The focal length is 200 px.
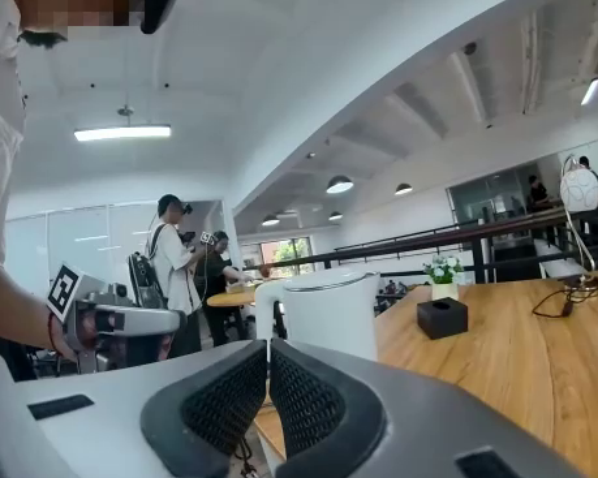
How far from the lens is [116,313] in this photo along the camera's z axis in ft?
0.454

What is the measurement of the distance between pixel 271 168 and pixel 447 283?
2.380 m

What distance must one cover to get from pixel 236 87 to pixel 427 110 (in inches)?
173.12

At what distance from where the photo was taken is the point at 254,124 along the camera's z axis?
2835mm

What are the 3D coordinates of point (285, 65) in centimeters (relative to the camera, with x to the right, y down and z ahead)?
(-8.5, -220.4, 205.2)

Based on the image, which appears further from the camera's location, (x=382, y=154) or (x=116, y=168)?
(x=382, y=154)

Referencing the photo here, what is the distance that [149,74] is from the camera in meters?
1.731

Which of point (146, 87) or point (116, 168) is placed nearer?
point (146, 87)

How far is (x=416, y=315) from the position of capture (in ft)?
2.159

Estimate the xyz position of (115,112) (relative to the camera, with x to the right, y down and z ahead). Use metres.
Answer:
(-2.777, -2.054, 1.968)

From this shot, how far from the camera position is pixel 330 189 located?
3.845 meters

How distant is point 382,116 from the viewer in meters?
4.061

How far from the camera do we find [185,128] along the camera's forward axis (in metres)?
3.040

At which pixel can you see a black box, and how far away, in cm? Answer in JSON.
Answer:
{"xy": [442, 318], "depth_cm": 46.6}

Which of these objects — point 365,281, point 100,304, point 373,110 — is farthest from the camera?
point 373,110

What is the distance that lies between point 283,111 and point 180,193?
7.765 ft

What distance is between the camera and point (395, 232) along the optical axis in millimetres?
6640

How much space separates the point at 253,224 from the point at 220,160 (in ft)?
7.916
